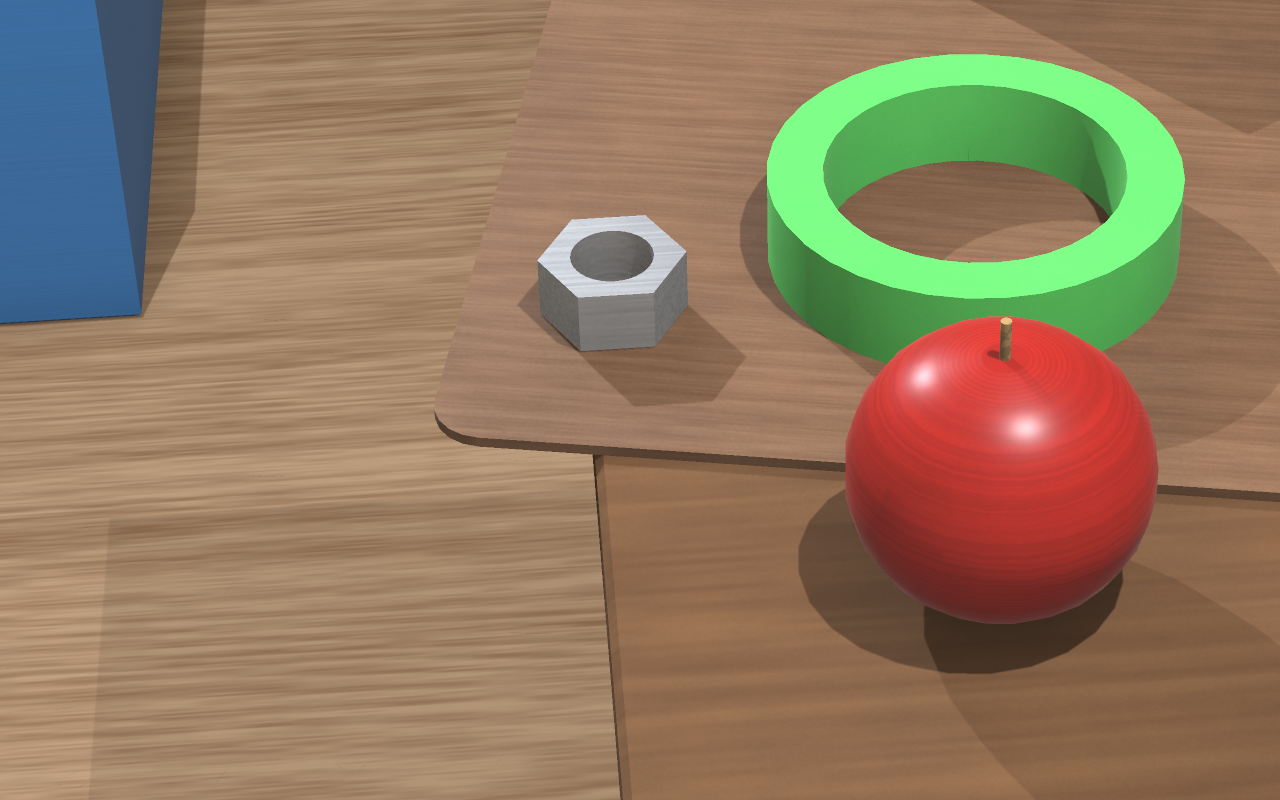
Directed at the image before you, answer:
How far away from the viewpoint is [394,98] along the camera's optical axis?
8.110 ft

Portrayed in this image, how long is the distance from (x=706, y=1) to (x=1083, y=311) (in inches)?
7.36

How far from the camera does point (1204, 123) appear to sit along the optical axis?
0.978 m

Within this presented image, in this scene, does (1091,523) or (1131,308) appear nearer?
(1091,523)

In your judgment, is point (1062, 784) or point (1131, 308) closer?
point (1062, 784)

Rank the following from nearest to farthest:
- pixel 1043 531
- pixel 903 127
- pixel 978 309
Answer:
1. pixel 1043 531
2. pixel 978 309
3. pixel 903 127

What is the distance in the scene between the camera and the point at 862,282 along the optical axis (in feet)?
2.926

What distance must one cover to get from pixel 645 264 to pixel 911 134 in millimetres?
86

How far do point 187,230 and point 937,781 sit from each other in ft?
5.310

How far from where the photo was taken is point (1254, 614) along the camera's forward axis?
0.834m

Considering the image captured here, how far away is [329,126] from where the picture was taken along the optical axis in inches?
96.42

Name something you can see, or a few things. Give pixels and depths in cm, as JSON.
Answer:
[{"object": "nut", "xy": [613, 283], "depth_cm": 90.4}]

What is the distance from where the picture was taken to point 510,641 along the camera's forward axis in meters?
2.056

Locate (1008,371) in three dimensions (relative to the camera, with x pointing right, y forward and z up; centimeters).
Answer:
(8.0, 80.2, 0.6)

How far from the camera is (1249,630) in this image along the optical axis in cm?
83.0

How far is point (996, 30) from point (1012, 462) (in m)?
0.252

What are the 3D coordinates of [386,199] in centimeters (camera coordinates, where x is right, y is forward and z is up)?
(-16.4, 238.3, 13.0)

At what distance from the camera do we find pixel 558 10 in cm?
102.9
